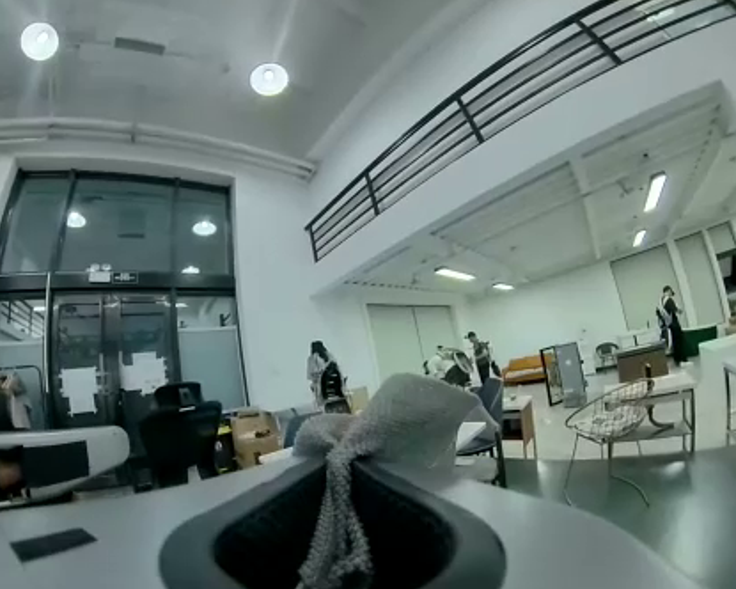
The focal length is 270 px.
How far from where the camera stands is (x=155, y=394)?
112.2 centimetres

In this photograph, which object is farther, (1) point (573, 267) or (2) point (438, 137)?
(1) point (573, 267)

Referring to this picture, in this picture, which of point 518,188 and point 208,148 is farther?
point 208,148

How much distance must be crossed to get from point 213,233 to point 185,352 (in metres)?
1.890

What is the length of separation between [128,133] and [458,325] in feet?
23.532

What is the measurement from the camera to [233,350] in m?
3.440

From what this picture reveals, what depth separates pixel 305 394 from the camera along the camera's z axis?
3649 millimetres

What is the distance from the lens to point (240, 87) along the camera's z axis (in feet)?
9.896

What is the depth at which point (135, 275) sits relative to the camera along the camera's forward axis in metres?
2.754

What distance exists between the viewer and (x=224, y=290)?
11.789 feet

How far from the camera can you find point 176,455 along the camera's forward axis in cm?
107.7

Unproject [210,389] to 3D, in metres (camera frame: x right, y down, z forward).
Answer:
(-2.097, 1.235, 3.053)

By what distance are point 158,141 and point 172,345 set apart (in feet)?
9.617

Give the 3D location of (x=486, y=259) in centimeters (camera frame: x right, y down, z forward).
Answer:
(214.8, -64.9, 470.3)

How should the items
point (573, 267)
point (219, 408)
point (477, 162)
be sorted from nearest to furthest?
point (219, 408), point (477, 162), point (573, 267)

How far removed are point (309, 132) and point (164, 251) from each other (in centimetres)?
294.9

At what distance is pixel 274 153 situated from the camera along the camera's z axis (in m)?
4.113

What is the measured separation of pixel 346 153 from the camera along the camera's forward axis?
4.075 metres

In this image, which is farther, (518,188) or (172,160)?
(172,160)

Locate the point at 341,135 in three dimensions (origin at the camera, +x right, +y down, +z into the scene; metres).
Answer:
(-0.406, -2.680, 4.214)

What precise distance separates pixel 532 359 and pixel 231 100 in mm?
7421

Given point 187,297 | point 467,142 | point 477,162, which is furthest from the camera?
point 187,297

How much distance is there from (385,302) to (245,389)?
10.171 ft
